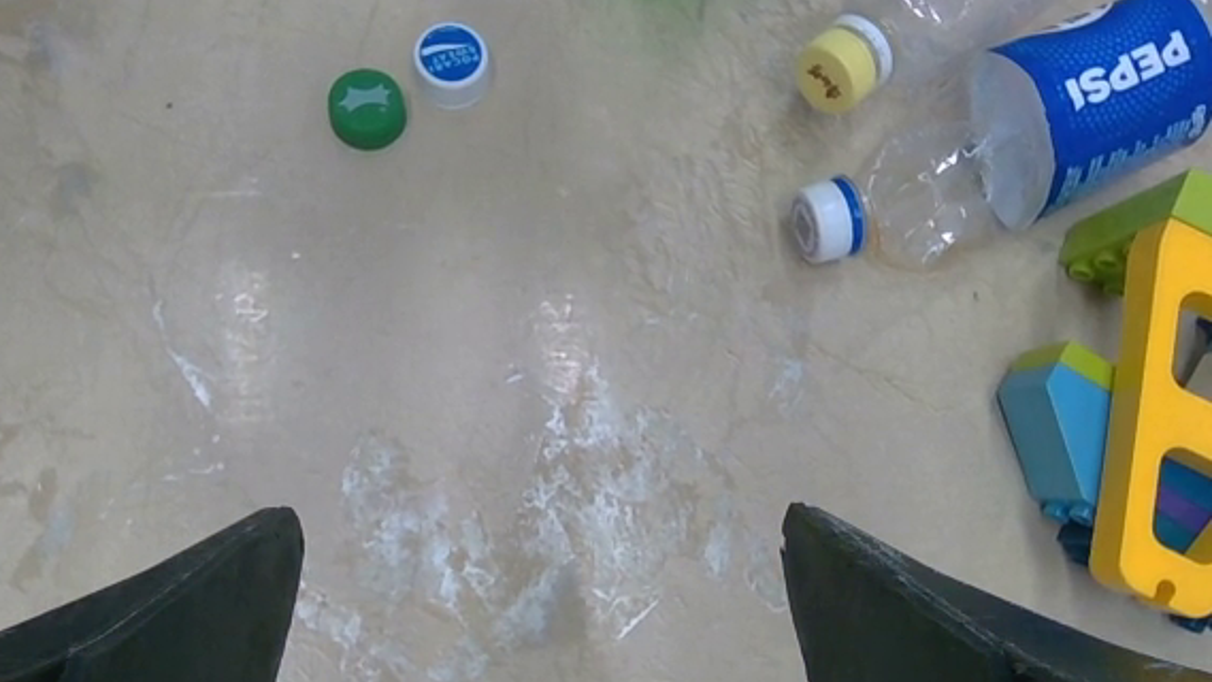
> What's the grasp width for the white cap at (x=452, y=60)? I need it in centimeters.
approximately 2.9 cm
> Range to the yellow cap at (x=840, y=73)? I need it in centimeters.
approximately 31.2 cm
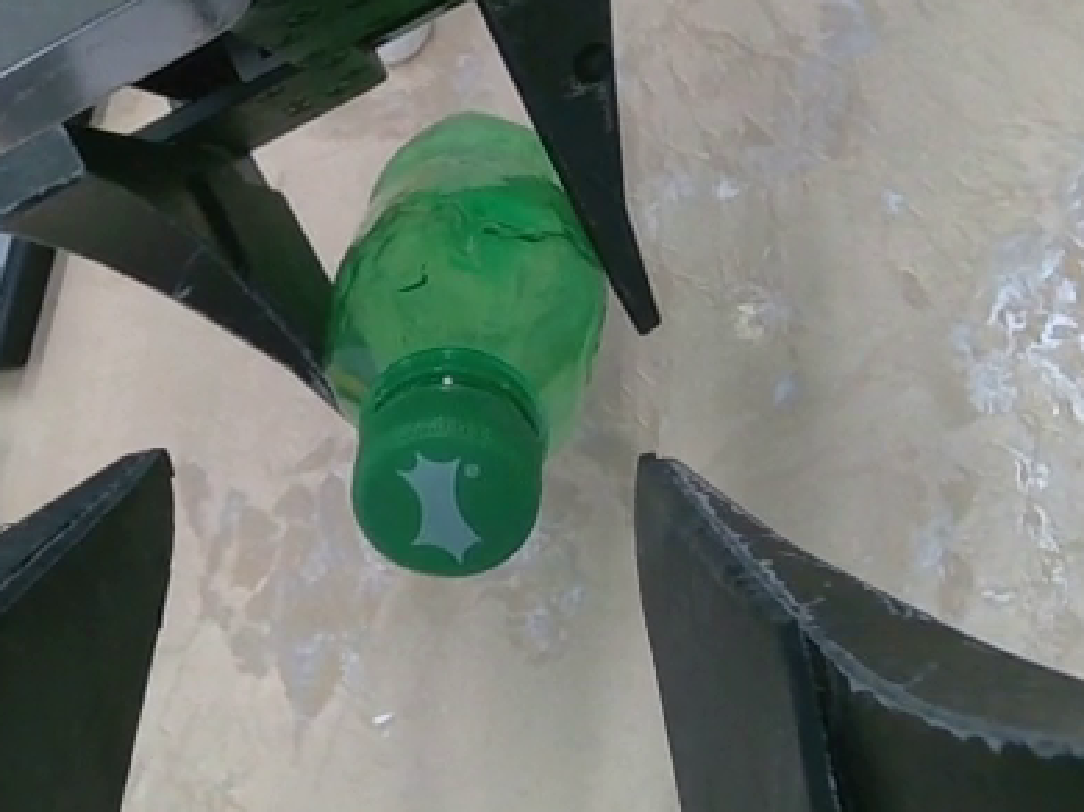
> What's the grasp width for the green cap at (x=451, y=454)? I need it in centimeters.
approximately 2.8 cm
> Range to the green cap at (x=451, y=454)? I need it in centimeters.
approximately 16.4 cm
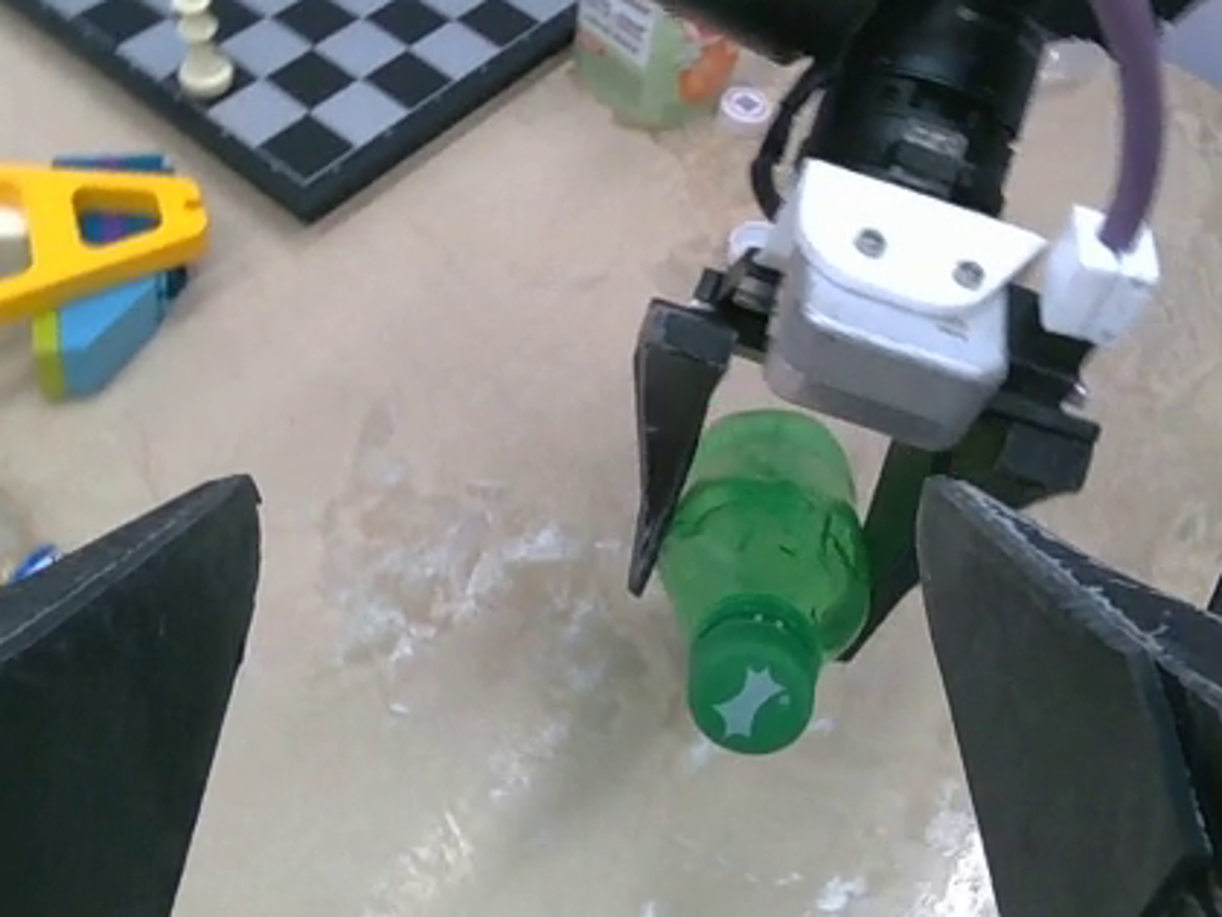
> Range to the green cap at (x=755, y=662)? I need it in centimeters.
approximately 25.9 cm
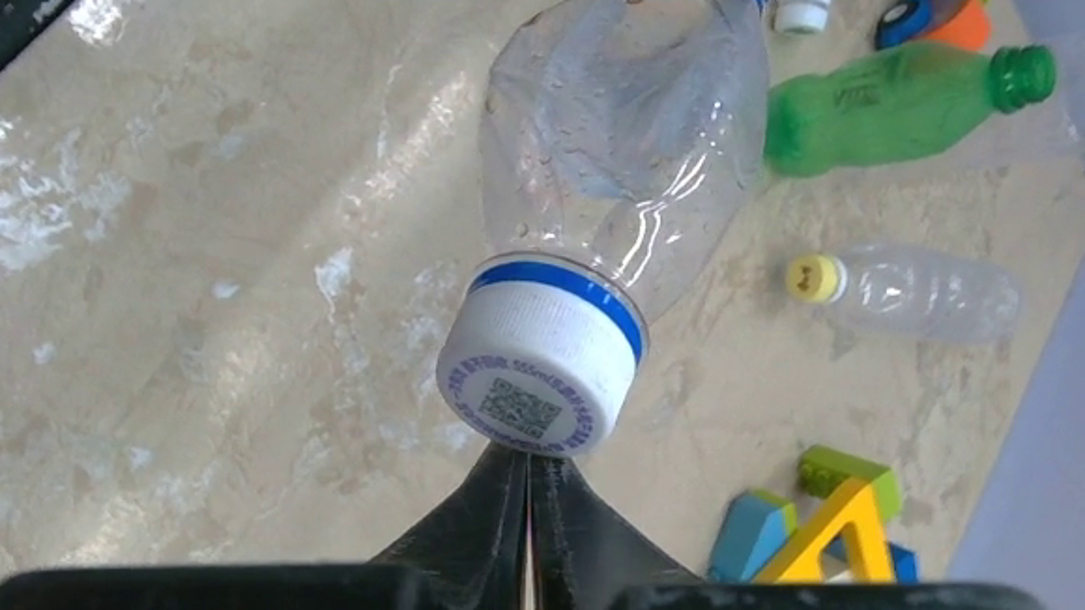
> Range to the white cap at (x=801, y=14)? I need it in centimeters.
approximately 44.5 cm
